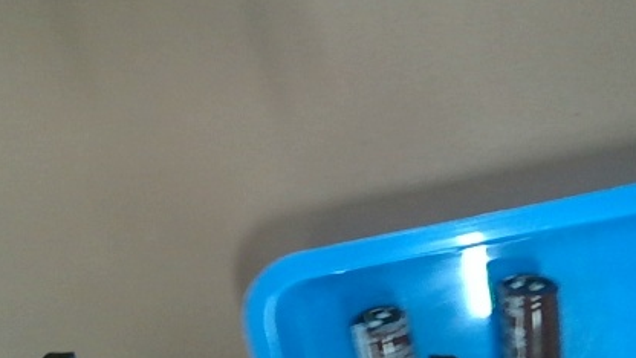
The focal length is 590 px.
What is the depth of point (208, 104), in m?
0.315
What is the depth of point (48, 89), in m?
0.319
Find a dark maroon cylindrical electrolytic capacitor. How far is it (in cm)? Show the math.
Location: (526, 297)
Endpoints: (503, 342), (560, 339)
Apparent size = √((560 − 503)² + (342 − 339)²) = 57 px
Real size ≈ 2.7 cm
Distance = focal length × real size ÷ apparent size = 590 × 2.7 ÷ 57 = 27.9 cm
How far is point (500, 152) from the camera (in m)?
0.308
